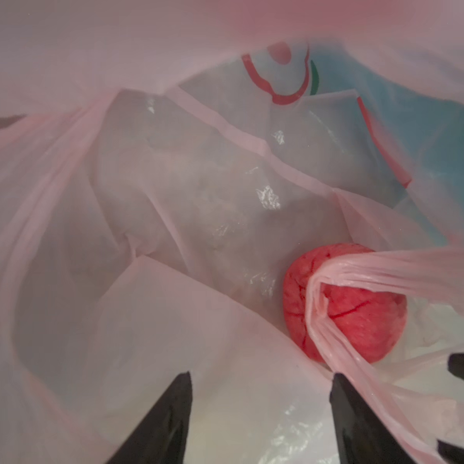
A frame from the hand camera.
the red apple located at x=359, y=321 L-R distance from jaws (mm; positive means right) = 49
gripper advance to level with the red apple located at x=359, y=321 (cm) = 3.7
